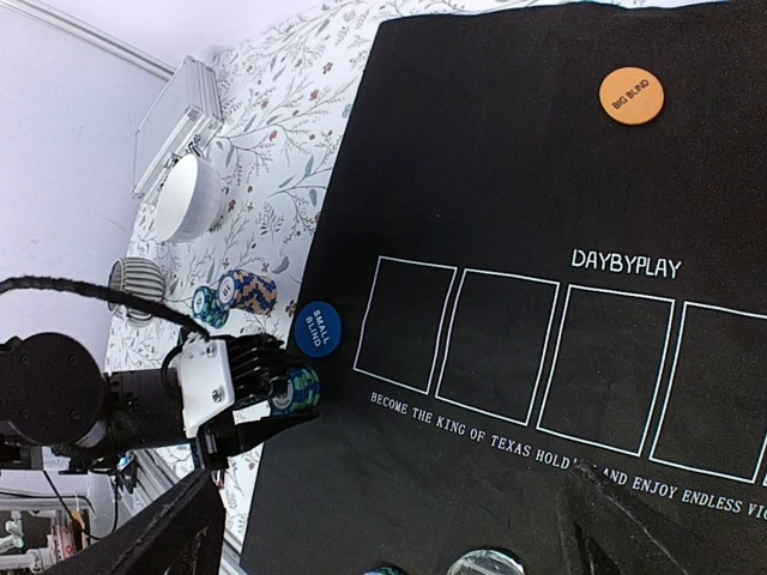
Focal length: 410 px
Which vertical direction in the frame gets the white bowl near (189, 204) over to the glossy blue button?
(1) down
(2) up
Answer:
(1) down
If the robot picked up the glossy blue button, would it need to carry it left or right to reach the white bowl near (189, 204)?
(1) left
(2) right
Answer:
(1) left
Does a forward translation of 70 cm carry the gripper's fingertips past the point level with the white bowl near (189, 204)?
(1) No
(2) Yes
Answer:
(2) Yes
